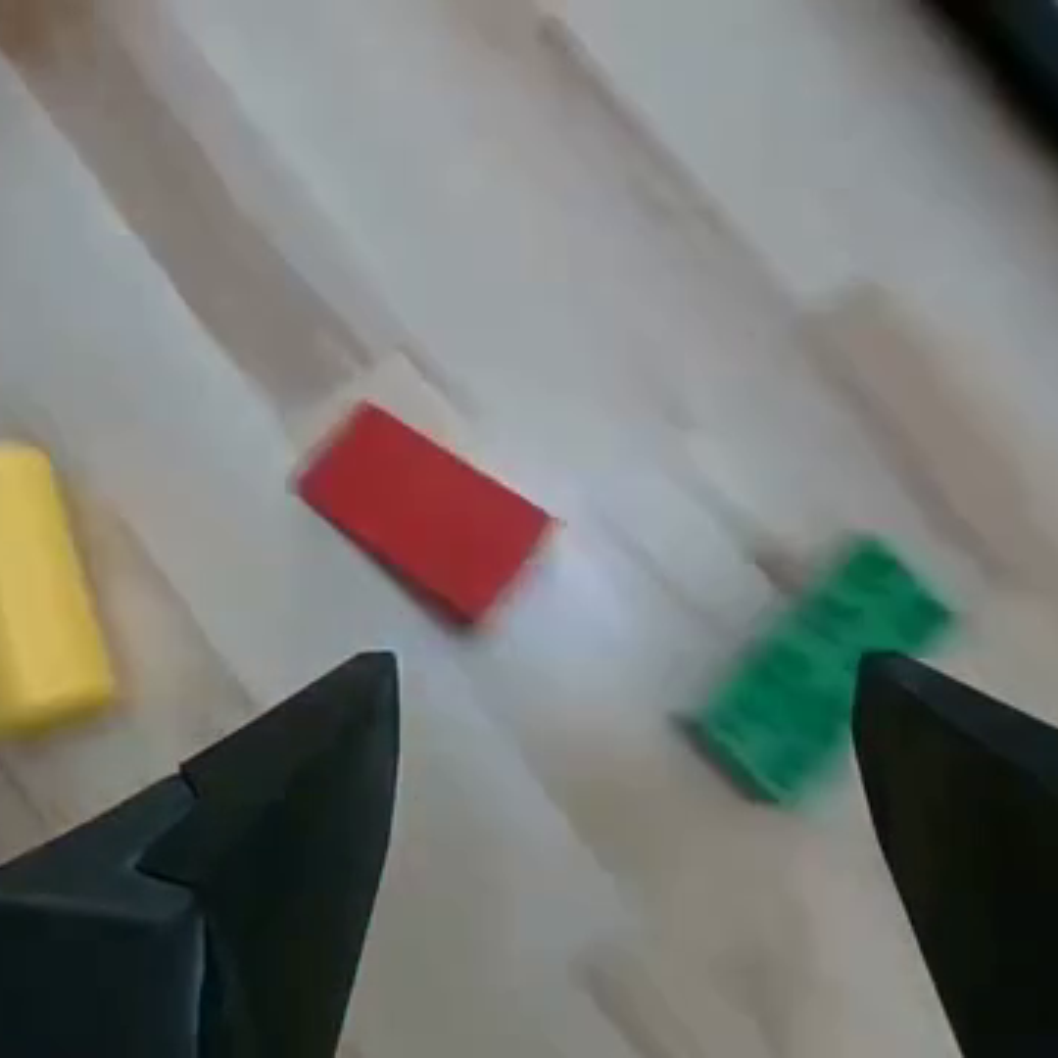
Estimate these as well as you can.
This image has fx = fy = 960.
<question>If the pinched green block at (771, 730) and the red block at (424, 512) were accidentally swapped, on which side of the red block at (424, 512) would the pinched green block at (771, 730) then be, left or right?</question>
<answer>left</answer>
<question>In pixel coordinates, is x of the pinched green block at (771, 730) minus x of the red block at (424, 512) negative or positive?</question>
<answer>positive</answer>
